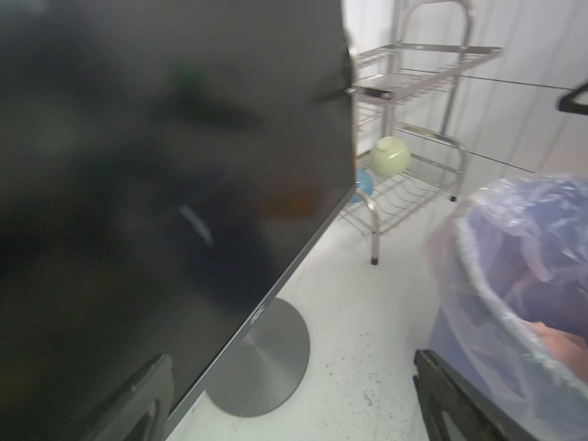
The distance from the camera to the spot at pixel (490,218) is 0.252 m.
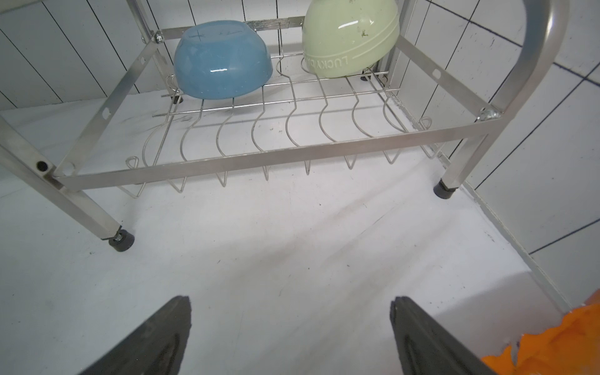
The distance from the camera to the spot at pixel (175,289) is 0.168 m.
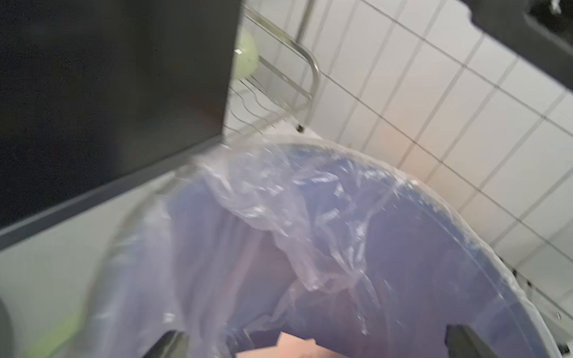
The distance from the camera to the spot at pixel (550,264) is 0.622 m.
